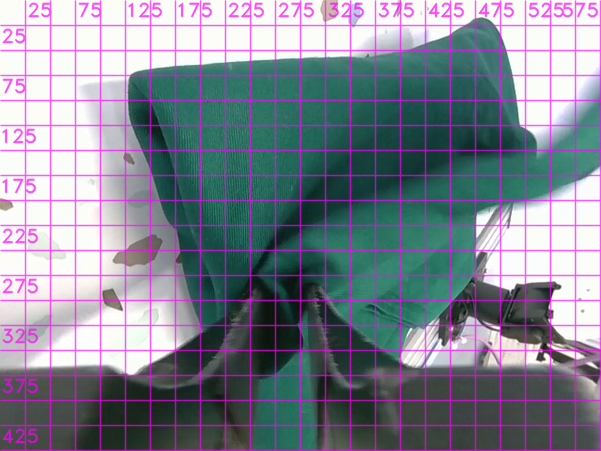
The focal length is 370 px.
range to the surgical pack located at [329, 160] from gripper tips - 2 in.
